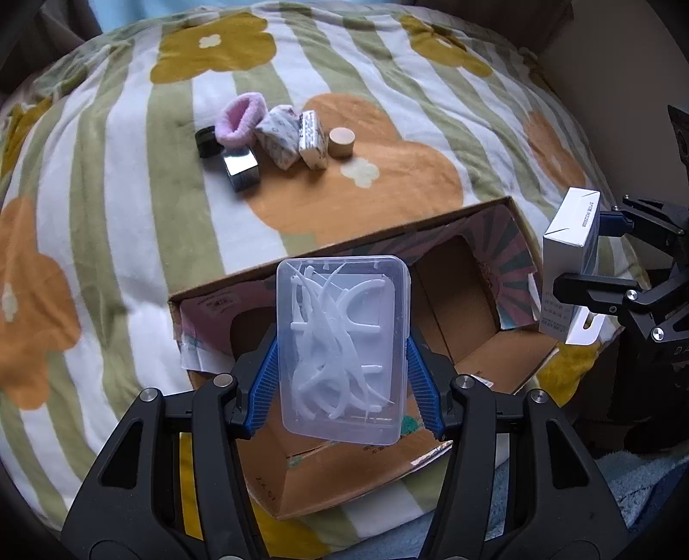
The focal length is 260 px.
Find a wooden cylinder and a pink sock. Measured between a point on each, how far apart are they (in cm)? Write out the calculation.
Wooden cylinder: pixel (341, 142), depth ≈ 29.0 cm
Pink sock: pixel (235, 119), depth ≈ 26.0 cm
Difference in the image plane ≈ 13.2 cm
Depth difference = 29.0 − 26.0 = 3.0 cm
Distance = √(difference in the image plane² + depth difference²) = √(13.2² + 3.0²) = 13.5 cm
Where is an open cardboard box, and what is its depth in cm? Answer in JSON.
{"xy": [474, 353], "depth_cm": 25.6}
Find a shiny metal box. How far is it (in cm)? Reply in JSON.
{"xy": [241, 170], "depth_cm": 25.4}
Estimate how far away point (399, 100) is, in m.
0.353
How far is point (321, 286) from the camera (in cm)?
10.9
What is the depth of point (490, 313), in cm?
28.2
